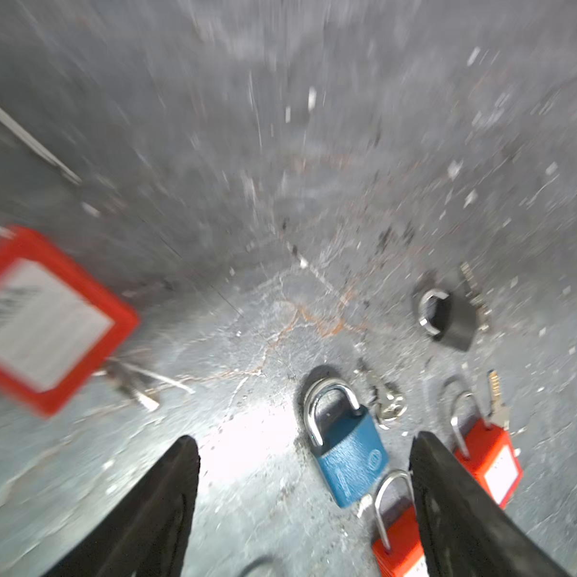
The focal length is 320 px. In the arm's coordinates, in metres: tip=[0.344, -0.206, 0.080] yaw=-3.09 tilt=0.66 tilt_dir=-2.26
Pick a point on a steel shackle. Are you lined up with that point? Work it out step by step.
Steel shackle: pixel (330, 383)
Going straight down, the gripper lands at: (236, 389)
Offset right in the image ≈ 0.051 m
Offset up in the image ≈ -0.005 m
Image right, in the arm's axes = (cos(yaw), sin(yaw)) = (cos(-3.09), sin(-3.09)) = (-0.999, -0.052)
Image up, in the arm's axes = (-sin(yaw), cos(yaw)) = (0.052, -0.999)
Move = offset right * image right + offset up * image up = 0.051 * (-0.999, -0.052) + (-0.005) * (0.052, -0.999) = (-0.051, 0.002) m
New position = tip + move = (0.344, -0.206) + (-0.051, 0.002) = (0.293, -0.204) m
Distance to move = sqrt((-0.051)^2 + 0.002^2) = 0.051 m
Lined up (within 0.02 m)? 0.051 >= 0.02, so no
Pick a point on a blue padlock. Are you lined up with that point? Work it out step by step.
Blue padlock: pixel (352, 457)
Going straight down, the gripper lands at: (236, 389)
Offset right in the image ≈ 0.059 m
Offset up in the image ≈ -0.040 m
Image right, in the arm's axes = (cos(yaw), sin(yaw)) = (cos(-3.09), sin(-3.09)) = (-0.999, -0.052)
Image up, in the arm's axes = (-sin(yaw), cos(yaw)) = (0.052, -0.999)
Move = offset right * image right + offset up * image up = 0.059 * (-0.999, -0.052) + (-0.040) * (0.052, -0.999) = (-0.061, 0.037) m
New position = tip + move = (0.344, -0.206) + (-0.061, 0.037) = (0.283, -0.169) m
Distance to move = sqrt((-0.061)^2 + 0.037^2) = 0.071 m
Lined up (within 0.02 m)? 0.071 >= 0.02, so no
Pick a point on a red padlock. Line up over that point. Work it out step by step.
Red padlock: pixel (484, 453)
Going straight down, the gripper lands at: (236, 389)
Offset right in the image ≈ 0.167 m
Offset up in the image ≈ -0.064 m
Image right, in the arm's axes = (cos(yaw), sin(yaw)) = (cos(-3.09), sin(-3.09)) = (-0.999, -0.052)
Image up, in the arm's axes = (-sin(yaw), cos(yaw)) = (0.052, -0.999)
Move = offset right * image right + offset up * image up = 0.167 * (-0.999, -0.052) + (-0.064) * (0.052, -0.999) = (-0.170, 0.055) m
New position = tip + move = (0.344, -0.206) + (-0.170, 0.055) = (0.174, -0.151) m
Distance to move = sqrt((-0.170)^2 + 0.055^2) = 0.179 m
Lined up before the move (within 0.02 m)? 0.179 >= 0.02, so no
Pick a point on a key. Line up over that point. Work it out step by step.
Key: pixel (500, 413)
Going straight down, the gripper lands at: (236, 389)
Offset right in the image ≈ 0.211 m
Offset up in the image ≈ -0.052 m
Image right, in the arm's axes = (cos(yaw), sin(yaw)) = (cos(-3.09), sin(-3.09)) = (-0.999, -0.052)
Image up, in the arm's axes = (-sin(yaw), cos(yaw)) = (0.052, -0.999)
Move = offset right * image right + offset up * image up = 0.211 * (-0.999, -0.052) + (-0.052) * (0.052, -0.999) = (-0.213, 0.041) m
New position = tip + move = (0.344, -0.206) + (-0.213, 0.041) = (0.131, -0.165) m
Distance to move = sqrt((-0.213)^2 + 0.041^2) = 0.217 m
Lined up before the move (within 0.02 m)? 0.217 >= 0.02, so no
